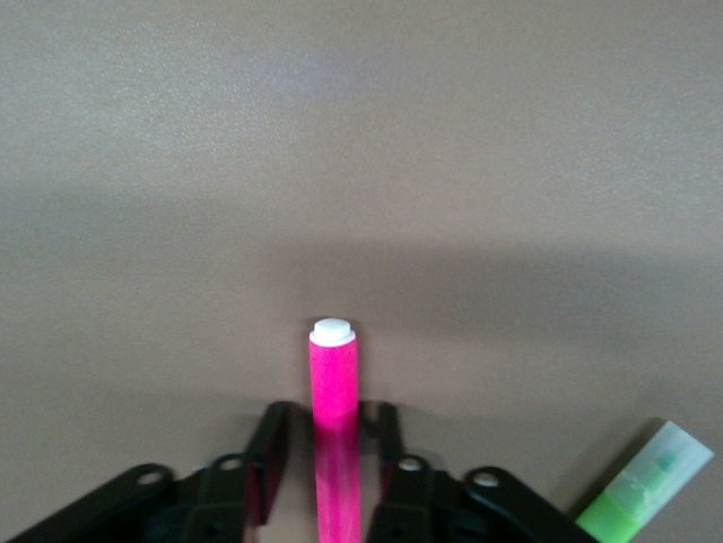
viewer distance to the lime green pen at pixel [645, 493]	15.2 centimetres
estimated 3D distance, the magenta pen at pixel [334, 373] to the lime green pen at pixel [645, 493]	11.8 centimetres
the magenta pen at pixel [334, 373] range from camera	14.2 centimetres
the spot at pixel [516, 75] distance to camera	13.8 centimetres
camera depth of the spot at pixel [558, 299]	15.0 centimetres
